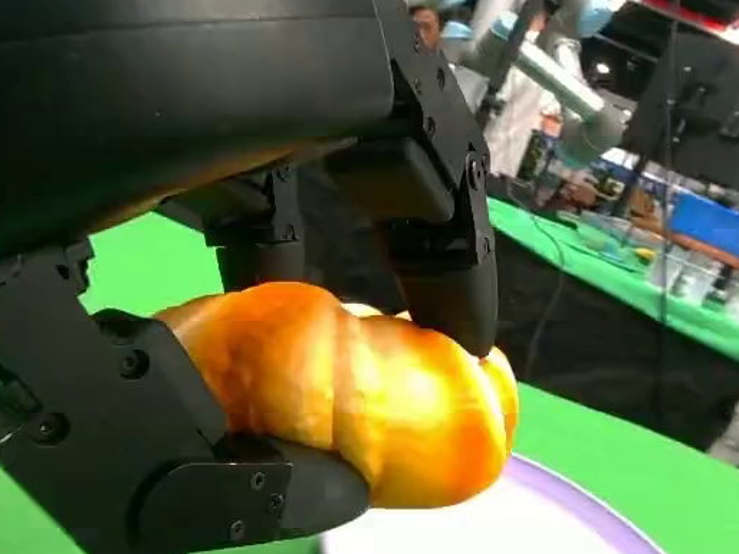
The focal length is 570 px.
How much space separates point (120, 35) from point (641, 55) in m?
5.60

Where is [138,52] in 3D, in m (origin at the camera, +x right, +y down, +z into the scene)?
(-0.025, -0.024, 0.062)

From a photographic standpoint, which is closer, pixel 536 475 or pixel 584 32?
pixel 536 475

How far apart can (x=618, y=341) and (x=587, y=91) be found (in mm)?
851

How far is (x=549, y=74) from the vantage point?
1.48 m

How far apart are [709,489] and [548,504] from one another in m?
0.22

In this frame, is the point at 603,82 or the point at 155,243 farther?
the point at 603,82

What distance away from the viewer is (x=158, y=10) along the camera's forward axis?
0.06 metres

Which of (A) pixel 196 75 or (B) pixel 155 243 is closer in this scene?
(A) pixel 196 75

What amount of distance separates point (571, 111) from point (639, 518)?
1.43 meters

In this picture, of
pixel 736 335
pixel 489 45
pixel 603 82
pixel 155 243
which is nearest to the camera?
pixel 155 243

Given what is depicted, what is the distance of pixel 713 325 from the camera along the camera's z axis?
89.4 cm

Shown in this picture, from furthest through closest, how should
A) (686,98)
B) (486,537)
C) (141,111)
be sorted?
1. (686,98)
2. (486,537)
3. (141,111)

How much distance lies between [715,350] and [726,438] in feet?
0.54

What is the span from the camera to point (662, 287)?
921mm

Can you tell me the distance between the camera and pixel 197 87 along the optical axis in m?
0.07

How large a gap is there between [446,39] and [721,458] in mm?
1231

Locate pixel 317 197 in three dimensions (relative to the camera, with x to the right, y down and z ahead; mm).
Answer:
(-88, -135, 973)

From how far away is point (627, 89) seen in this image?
4.84 metres

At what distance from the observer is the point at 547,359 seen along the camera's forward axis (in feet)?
3.14

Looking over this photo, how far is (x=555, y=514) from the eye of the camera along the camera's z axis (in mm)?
316

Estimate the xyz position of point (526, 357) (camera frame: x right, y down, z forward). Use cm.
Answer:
(27.1, 13.9, 96.1)

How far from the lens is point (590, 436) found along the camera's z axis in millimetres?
466
